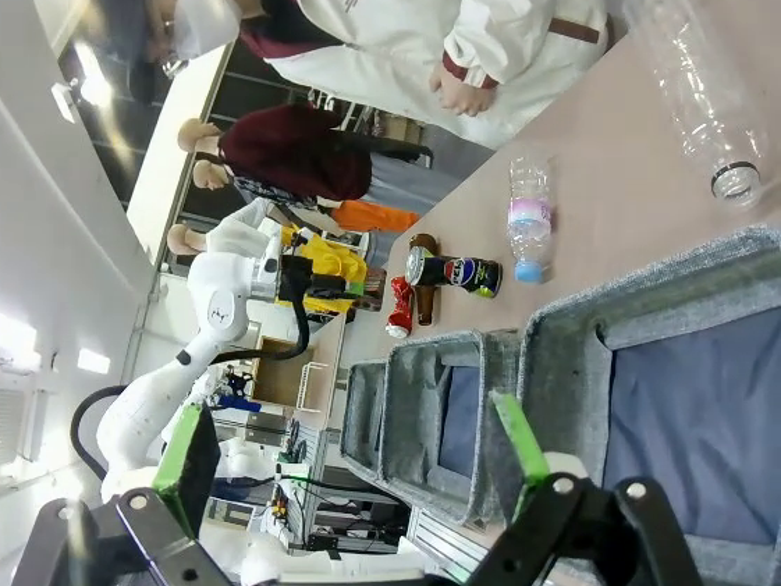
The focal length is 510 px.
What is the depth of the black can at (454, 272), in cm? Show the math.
Actual span ≈ 13.7 cm
Edge pixels: (406, 265), (500, 280)
Span in the image = sqrt((500 - 406)^2 + (280 - 265)^2) = 95 px
Depth = focal length * actual span / span in the image = 510 * 13.7 / 95 = 73.5 cm
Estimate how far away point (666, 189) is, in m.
0.391
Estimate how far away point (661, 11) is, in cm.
39.8
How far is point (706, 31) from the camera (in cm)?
33.7
